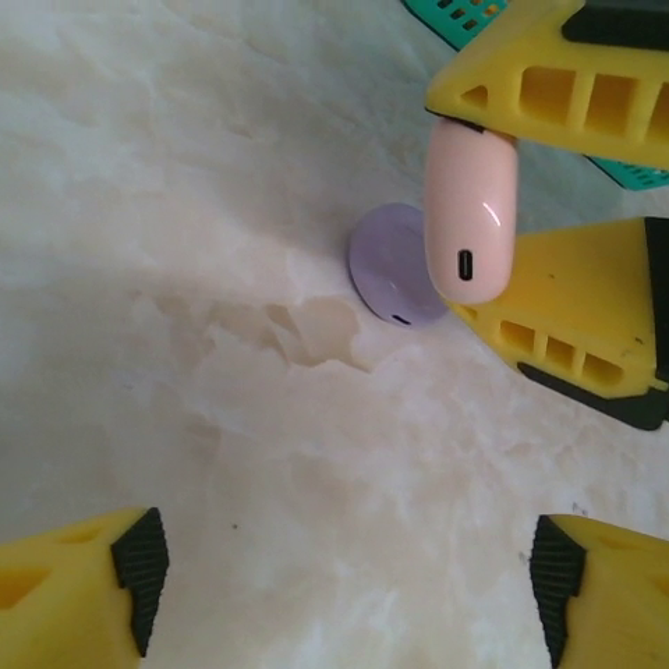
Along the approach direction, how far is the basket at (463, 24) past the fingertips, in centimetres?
It's 28 centimetres.
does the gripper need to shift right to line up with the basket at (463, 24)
yep
